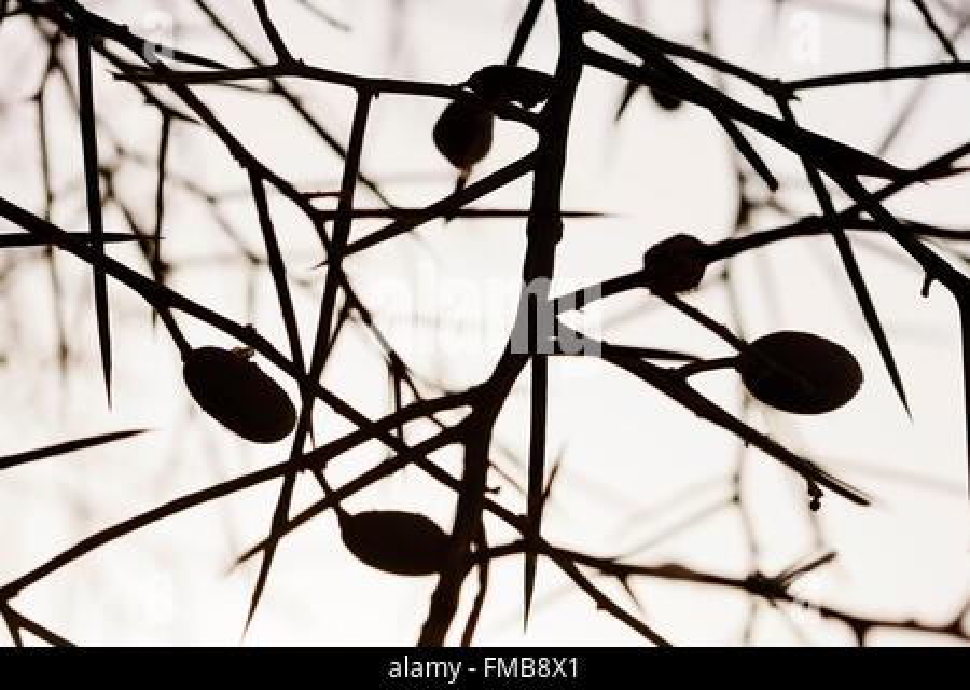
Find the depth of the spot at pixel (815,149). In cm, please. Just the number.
46.6
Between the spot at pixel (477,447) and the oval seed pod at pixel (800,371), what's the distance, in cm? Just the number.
10.4
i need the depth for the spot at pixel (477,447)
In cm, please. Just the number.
45.0
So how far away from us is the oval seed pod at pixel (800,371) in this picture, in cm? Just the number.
50.4
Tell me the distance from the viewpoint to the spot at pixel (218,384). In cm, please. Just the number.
52.7
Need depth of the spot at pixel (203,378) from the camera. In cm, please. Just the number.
52.9
